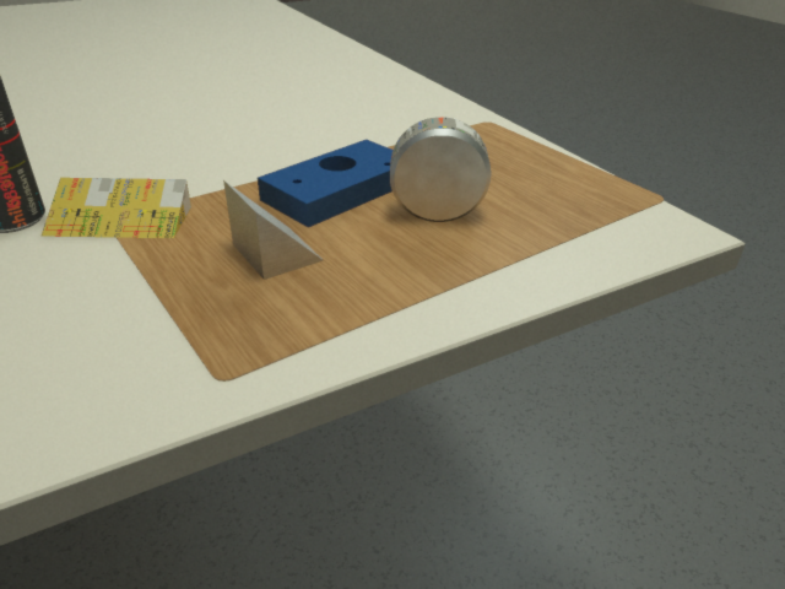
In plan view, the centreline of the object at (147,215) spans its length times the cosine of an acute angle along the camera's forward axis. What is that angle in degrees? 90
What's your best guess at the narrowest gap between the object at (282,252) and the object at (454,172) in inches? 3.4
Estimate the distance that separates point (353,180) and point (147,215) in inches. 7.1
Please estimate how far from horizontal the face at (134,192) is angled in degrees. 26
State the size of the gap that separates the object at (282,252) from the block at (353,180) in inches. 0.5
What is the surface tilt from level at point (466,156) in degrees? 90
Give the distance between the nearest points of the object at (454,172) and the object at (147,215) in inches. 7.1
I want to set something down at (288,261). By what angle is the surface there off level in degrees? 90
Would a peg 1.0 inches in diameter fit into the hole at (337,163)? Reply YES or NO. YES
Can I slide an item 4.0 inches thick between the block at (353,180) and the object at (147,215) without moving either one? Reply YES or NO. NO
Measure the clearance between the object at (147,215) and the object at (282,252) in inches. 2.0
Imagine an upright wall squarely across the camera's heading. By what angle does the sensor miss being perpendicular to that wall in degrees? 55
